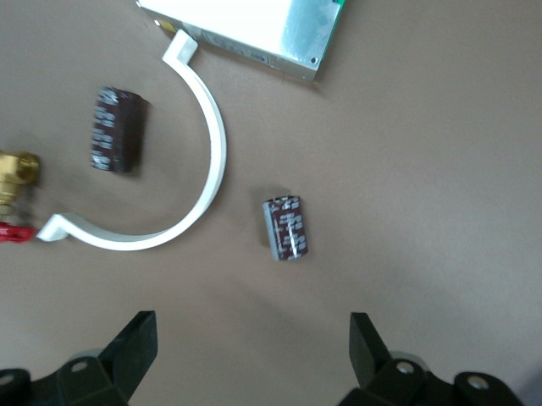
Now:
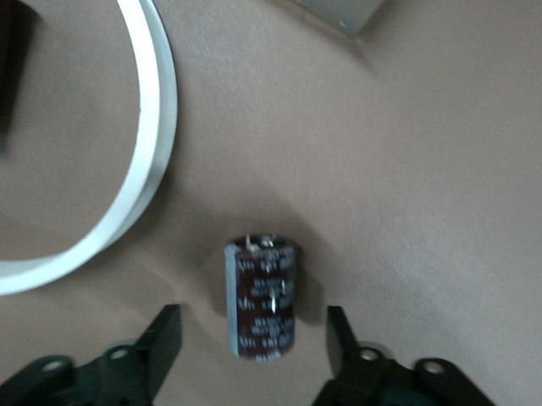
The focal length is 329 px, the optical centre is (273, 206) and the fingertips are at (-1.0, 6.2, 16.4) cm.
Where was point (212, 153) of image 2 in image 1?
[247, 157]
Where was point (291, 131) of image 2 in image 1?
[288, 137]
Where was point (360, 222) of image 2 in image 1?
[335, 180]
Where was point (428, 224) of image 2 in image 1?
[375, 175]
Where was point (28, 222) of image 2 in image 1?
[155, 210]
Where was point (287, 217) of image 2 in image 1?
[293, 185]
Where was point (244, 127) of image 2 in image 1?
[262, 140]
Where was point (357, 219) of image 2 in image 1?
[333, 179]
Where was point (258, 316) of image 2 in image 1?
[285, 235]
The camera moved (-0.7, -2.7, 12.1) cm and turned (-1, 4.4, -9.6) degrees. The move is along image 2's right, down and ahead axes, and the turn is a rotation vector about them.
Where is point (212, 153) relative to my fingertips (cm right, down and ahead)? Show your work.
In image 1: (247, 157)
Lens distortion: small
With the camera's turn undone = (247, 157) rotated by (1, -4.4, 9.6) degrees = (231, 145)
Parallax in x = 231 - 212 = 19 px
Pixels from centre = 231 - 273 = -42 px
Depth = (focal length × move right - pixels from centre × move ahead) / parallax = (329 × (-0.7) - (-42) × 12.1) / 19 = (-230.3 - (-508.2)) / 19 = 277.9 / 19 = 14.6 cm
Right of the camera = (x - centre x) × depth / focal length = (212 - 273) × 14.6 / 329 = -2.7 cm
Down from the camera = (y - centre y) × depth / focal length = (153 - 206) × 14.6 / 329 = -2.4 cm
From the fingertips = (right, down, depth) - fingertips = (-2.7, -2.4, 14.6) - (-1.0, 6.2, 16.4) = (-1.7, -8.6, -1.8) cm
Is that point where the fingertips would close? no
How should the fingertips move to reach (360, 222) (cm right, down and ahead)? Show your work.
In image 1: (335, 180)
Lens distortion: small
With the camera's turn undone = (335, 180) rotated by (1, -4.4, 9.6) degrees = (313, 183)
Parallax in x = 313 - 360 = -47 px
Pixels from centre = 313 - 273 = 40 px
Depth = (focal length × move right - pixels from centre × move ahead) / parallax = (329 × (-0.7) - 40 × 12.1) / (-47) = (-230.3 - 484) / (-47) = -714.3 / (-47) = 15.2 cm
Right of the camera = (x - centre x) × depth / focal length = (360 - 273) × 15.2 / 329 = 4.0 cm
Down from the camera = (y - centre y) × depth / focal length = (222 - 206) × 15.2 / 329 = 0.7 cm
From the fingertips = (right, down, depth) - fingertips = (4.0, 0.7, 15.2) - (-1.0, 6.2, 16.4) = (5.0, -5.5, -1.2) cm
Is that point where the fingertips would close? no
